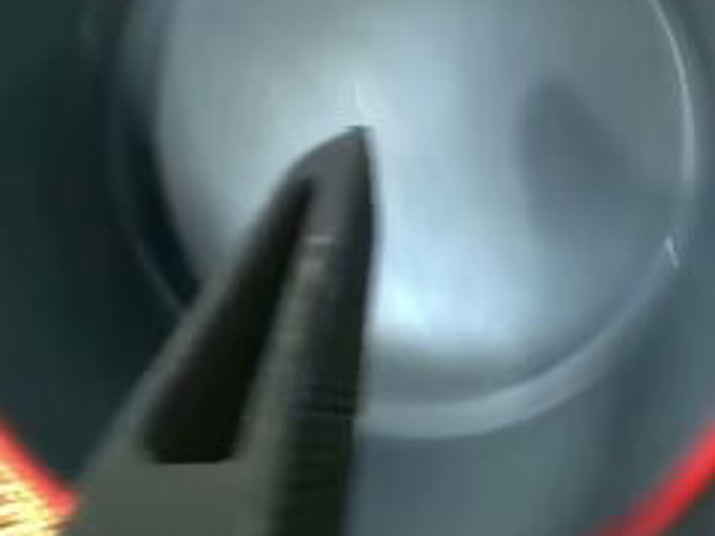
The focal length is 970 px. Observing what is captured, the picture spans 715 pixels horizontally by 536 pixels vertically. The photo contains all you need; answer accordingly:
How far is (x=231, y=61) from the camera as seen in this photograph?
168mm

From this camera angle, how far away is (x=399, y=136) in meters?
0.17

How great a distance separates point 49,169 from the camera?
6.07 inches

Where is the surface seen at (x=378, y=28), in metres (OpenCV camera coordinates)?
(0.004, -0.041, 0.163)

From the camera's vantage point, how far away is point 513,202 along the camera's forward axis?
16.3 centimetres

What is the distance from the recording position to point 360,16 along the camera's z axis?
0.16m

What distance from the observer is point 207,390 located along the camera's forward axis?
8.8 cm

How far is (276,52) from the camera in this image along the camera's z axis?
0.17m

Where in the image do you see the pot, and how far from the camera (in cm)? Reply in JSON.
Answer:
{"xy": [408, 43], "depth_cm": 16.3}

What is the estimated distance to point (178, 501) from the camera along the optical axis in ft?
0.25
